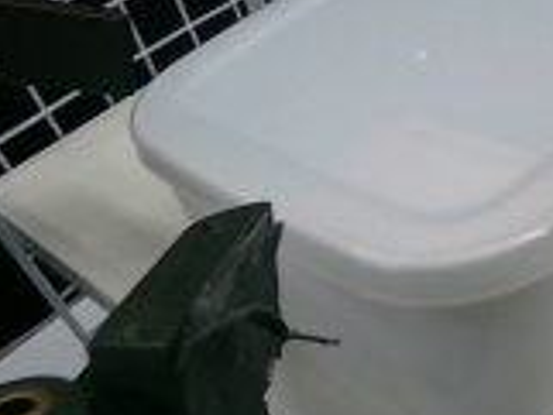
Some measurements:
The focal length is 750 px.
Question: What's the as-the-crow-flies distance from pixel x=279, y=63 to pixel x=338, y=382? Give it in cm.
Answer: 8.0

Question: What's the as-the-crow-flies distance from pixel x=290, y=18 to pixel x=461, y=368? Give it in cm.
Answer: 11.1

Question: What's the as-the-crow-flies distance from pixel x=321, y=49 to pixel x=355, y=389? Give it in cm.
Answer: 8.4

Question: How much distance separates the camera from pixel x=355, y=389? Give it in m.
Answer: 0.181

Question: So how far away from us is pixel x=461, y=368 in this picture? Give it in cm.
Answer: 13.9

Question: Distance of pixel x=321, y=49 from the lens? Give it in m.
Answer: 0.189

